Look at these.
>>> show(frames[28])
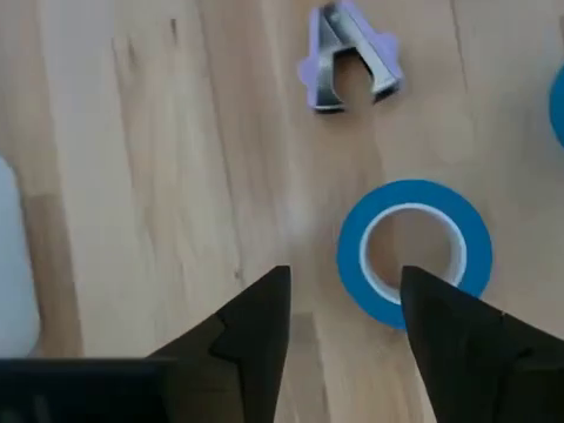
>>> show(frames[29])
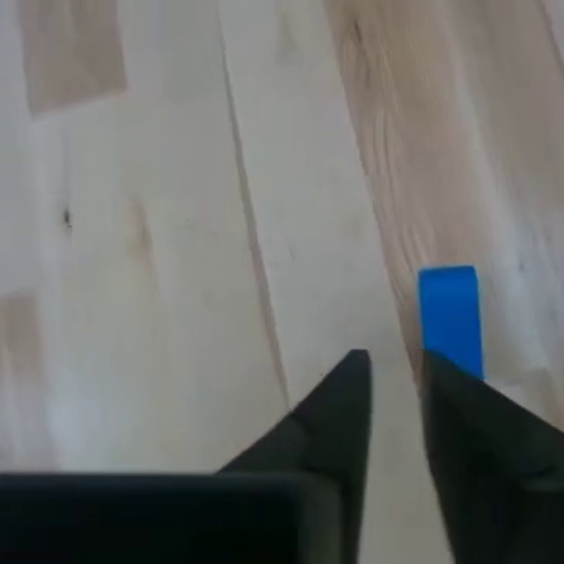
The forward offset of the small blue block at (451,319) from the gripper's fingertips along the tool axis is 44 millimetres.
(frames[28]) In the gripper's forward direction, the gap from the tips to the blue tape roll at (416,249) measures 64 millimetres.
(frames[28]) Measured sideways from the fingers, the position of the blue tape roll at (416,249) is 37 millimetres right.
